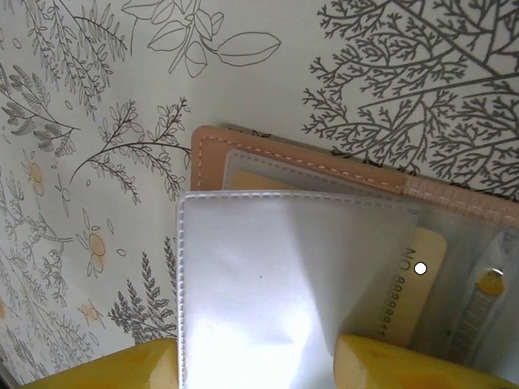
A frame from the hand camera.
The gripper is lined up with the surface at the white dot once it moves 0.037 m right and 0.027 m up.
